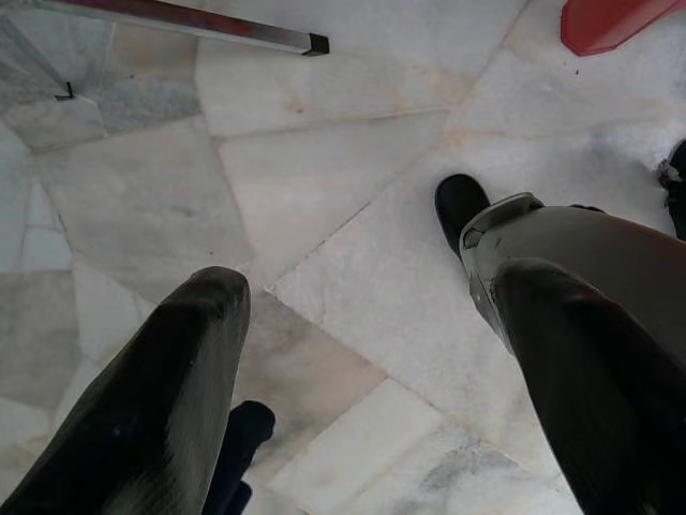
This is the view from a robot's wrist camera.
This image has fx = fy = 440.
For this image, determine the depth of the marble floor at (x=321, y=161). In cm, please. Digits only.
62.2
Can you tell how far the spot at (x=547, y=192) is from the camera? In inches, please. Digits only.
23.2
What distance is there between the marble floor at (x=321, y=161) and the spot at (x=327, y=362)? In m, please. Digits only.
0.308
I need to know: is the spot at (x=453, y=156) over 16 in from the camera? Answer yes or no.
yes
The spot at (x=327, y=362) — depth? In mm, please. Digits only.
685
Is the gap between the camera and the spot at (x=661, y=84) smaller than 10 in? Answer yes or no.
no
